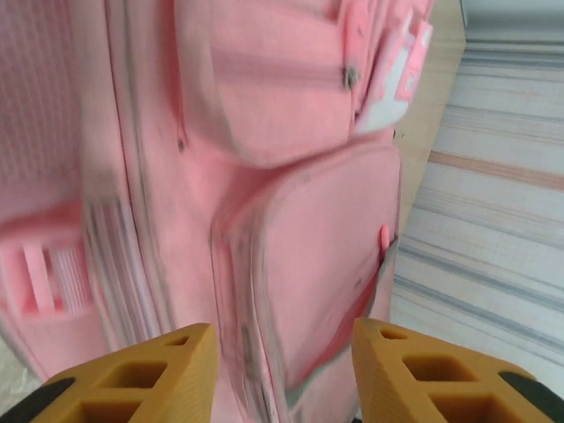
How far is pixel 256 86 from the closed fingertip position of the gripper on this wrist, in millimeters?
91

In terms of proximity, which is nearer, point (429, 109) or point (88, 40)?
point (88, 40)

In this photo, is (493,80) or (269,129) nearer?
(269,129)

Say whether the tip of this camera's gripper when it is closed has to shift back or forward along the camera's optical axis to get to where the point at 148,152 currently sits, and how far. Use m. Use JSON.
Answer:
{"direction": "forward", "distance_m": 0.021}

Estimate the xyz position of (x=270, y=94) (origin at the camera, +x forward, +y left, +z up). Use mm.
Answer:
(139, 3, 46)

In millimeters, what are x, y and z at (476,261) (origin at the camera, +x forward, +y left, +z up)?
(726, -421, -111)

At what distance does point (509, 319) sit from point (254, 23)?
0.792 m

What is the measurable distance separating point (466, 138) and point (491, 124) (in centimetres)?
5.4

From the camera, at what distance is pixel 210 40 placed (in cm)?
11.1

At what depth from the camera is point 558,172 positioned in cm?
66.2

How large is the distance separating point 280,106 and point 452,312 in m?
0.755

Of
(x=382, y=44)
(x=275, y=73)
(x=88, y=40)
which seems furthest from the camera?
(x=382, y=44)

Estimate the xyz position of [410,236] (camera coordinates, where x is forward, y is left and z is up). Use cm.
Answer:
(79.9, -30.7, -6.4)

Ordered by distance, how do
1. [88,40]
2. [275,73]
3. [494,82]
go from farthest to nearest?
[494,82] > [275,73] > [88,40]

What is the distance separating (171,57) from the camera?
0.111m

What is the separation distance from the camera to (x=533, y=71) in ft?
2.276

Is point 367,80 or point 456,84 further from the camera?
point 456,84

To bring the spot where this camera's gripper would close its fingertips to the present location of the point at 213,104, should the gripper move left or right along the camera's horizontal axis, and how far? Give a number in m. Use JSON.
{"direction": "left", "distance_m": 0.023}

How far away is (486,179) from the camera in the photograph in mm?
727

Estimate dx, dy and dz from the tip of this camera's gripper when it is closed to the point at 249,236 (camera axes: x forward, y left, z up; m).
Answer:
(0.061, 0.014, 0.022)

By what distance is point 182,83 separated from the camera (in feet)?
0.371

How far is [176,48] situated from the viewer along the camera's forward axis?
0.359 feet

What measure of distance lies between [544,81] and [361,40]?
2.372 feet

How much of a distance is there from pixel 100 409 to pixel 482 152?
2.747ft

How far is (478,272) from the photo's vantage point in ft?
2.369

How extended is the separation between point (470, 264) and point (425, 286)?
106 millimetres

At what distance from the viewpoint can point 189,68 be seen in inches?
4.32
